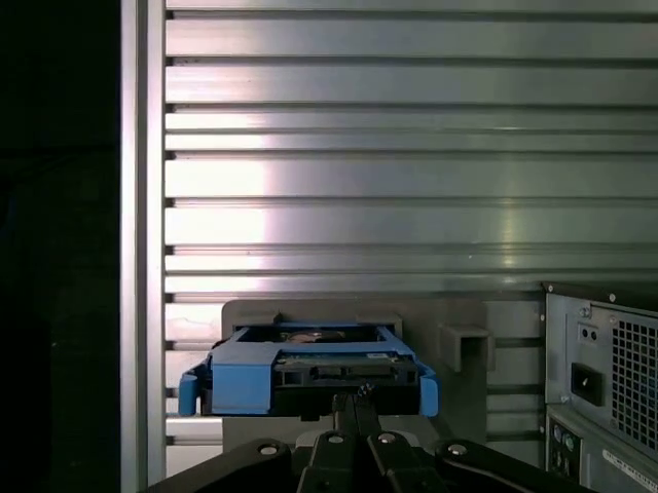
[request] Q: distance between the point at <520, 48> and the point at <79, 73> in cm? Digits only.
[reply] 121.8
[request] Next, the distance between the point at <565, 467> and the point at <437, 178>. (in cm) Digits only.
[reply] 24.7
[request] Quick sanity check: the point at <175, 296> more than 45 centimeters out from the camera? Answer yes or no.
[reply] No.
